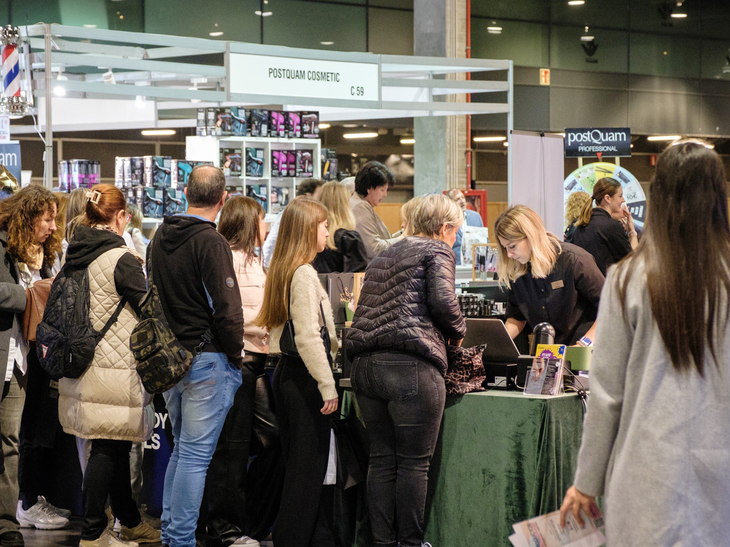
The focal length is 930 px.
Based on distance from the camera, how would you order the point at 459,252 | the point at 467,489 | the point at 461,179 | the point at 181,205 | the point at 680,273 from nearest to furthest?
the point at 680,273, the point at 467,489, the point at 181,205, the point at 459,252, the point at 461,179

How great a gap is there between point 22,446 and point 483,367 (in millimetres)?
2288

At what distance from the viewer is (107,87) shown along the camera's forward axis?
632 centimetres

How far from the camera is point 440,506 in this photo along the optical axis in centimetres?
383

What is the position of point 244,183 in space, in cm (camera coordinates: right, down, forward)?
(-104, -78, 801)

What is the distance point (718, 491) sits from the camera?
2060 mm

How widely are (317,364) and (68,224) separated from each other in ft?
5.67

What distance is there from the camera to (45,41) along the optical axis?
5.90m

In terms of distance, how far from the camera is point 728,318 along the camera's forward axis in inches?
82.4

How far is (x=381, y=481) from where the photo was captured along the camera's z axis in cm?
367

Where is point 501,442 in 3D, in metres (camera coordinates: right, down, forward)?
(0.53, 0.65, 3.64)

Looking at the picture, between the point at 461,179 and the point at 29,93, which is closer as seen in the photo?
the point at 29,93

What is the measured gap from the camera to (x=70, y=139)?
51.9ft

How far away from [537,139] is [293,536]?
647 cm

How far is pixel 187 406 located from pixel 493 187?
15.3 metres

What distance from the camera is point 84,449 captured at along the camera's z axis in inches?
154

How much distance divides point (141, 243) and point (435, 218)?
3.29 m

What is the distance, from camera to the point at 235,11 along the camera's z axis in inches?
563

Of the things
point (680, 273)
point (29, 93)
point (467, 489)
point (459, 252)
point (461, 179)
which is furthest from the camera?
point (461, 179)

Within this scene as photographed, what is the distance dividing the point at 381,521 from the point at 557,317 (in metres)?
1.28

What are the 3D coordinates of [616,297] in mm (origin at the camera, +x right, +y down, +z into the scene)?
(574, 56, 2170)

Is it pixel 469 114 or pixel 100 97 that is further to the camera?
pixel 469 114
